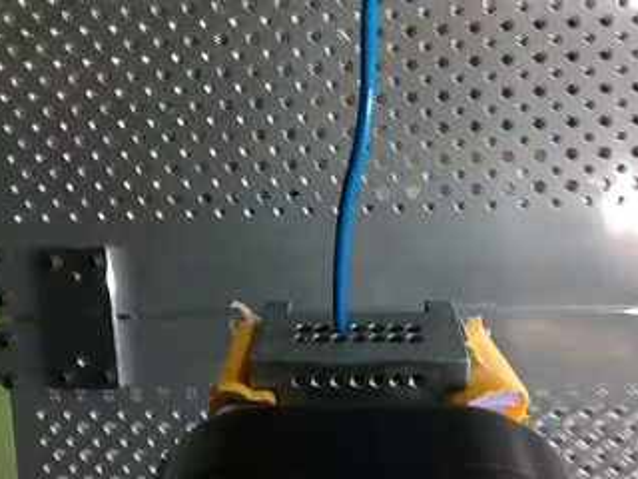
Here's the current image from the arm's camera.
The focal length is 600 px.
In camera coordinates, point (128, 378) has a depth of 0.429 m.
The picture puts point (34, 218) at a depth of 0.423 m.
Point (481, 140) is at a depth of 0.383 m.
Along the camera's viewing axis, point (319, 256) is 0.403 m out.
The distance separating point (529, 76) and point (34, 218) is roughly 0.341 m.
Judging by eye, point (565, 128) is 0.375 m from the camera.
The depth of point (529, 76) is 0.375 m.
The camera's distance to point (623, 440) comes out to 0.392 m.
